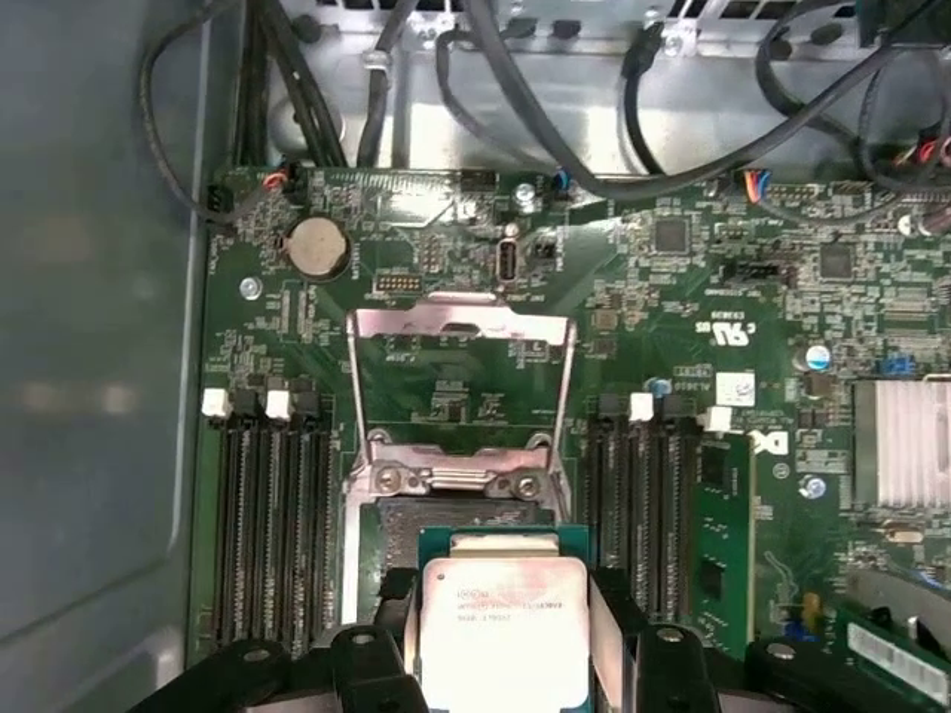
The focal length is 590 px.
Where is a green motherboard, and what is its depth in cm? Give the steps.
Location: (731, 312)
Edges: (205, 415), (856, 415)
Size in pixels = 856 − 205 = 651 px
Physical size ≈ 21.8 cm
Depth = focal length × physical size / size in pixels = 590 × 21.8 / 651 = 19.8 cm
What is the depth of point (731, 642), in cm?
17.0
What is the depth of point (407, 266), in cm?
20.6
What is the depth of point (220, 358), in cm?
20.4
